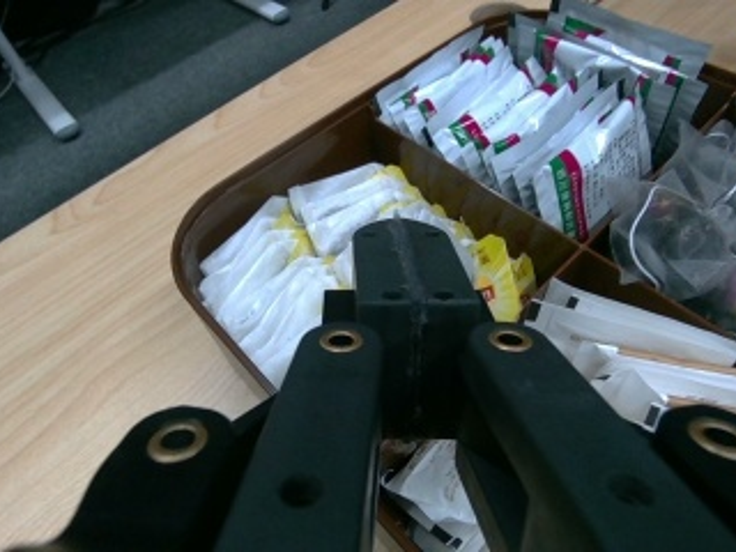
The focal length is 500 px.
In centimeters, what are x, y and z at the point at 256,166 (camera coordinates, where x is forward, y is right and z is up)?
(22.6, -5.1, 5.0)

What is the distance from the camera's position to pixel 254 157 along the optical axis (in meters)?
0.32

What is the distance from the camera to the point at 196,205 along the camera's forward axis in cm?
21.2

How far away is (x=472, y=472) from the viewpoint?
80mm

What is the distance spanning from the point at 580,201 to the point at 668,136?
6.7 centimetres

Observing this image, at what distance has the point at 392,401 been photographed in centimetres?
9.0

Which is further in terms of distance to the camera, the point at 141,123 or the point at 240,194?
the point at 141,123

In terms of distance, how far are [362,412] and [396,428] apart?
0.03 m

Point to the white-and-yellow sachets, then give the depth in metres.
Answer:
[272,270], 0.222 metres

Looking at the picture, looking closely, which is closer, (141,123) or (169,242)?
(169,242)

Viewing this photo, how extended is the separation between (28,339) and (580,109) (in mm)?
294

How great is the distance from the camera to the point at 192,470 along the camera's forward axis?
0.183 feet

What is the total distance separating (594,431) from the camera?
0.195ft

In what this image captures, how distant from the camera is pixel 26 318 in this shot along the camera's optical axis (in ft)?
0.86

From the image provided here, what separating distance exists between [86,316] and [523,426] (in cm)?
25.9

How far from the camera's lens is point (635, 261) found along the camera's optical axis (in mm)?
177

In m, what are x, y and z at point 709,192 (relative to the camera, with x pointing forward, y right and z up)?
(0.187, 0.128, 0.031)

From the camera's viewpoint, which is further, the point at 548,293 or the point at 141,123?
the point at 141,123
